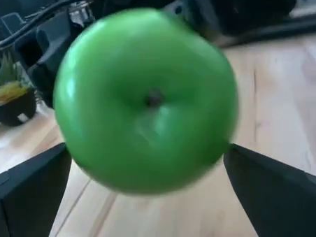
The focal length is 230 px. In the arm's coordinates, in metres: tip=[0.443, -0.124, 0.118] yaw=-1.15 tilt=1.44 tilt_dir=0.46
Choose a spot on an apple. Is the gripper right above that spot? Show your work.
Apple: pixel (147, 100)
Spot straight below the gripper: (149, 153)
Offset right in the image ≈ 0.005 m
Offset up in the image ≈ -0.009 m (measured in the arm's xy plane; from this camera angle, the point appears above the landing spot)
Image right, in the arm's axes = (cos(yaw), sin(yaw)) = (cos(-1.15), sin(-1.15)) = (0.408, -0.913)
Image up, in the arm's axes = (-sin(yaw), cos(yaw)) = (0.913, 0.408)
Move = offset right * image right + offset up * image up = 0.005 * (0.408, -0.913) + (-0.009) * (0.913, 0.408) = (-0.006, -0.008) m
New position = tip + move = (0.443, -0.124) + (-0.006, -0.008) = (0.437, -0.132) m
Distance to move = sqrt((-0.006)^2 + (-0.008)^2) = 0.010 m
Lined up (within 0.02 m)? 0.010 < 0.02, so yes
